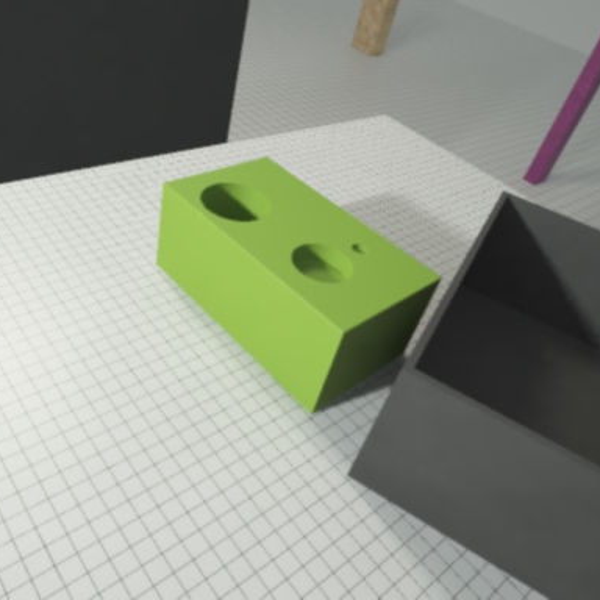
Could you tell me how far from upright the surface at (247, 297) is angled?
0°.
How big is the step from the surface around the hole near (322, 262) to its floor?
1.2 cm.
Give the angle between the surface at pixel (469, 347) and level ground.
0°.
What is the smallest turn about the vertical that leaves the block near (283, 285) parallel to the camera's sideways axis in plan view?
45°.
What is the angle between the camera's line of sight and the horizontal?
39°.
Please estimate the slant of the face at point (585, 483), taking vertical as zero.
0°.
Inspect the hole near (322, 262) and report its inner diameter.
3.6 cm.
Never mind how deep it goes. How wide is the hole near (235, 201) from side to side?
4.5 cm.
